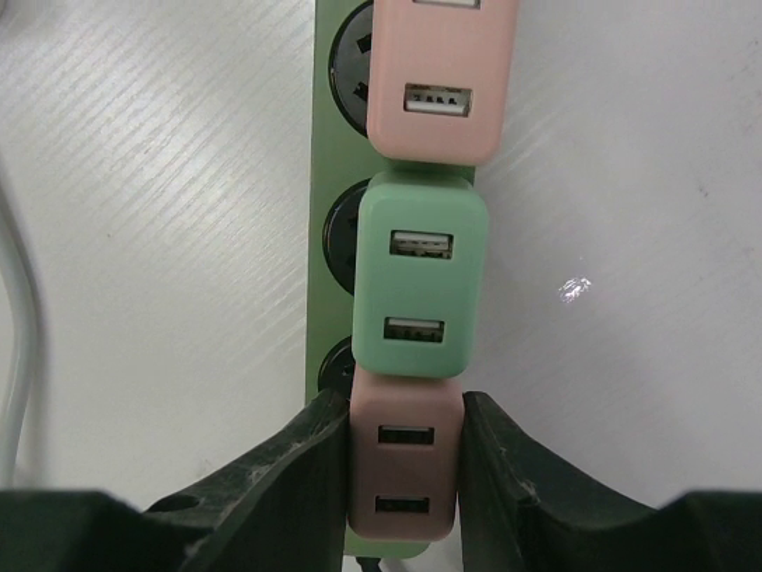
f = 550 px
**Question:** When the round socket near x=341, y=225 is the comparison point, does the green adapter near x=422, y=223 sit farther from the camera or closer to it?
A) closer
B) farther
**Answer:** A

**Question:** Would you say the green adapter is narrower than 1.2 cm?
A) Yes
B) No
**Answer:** B

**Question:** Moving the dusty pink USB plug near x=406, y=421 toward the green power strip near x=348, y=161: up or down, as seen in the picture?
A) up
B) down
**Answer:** A

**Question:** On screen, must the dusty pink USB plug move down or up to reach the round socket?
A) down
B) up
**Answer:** B

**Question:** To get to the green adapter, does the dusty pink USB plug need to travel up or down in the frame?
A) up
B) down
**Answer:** A

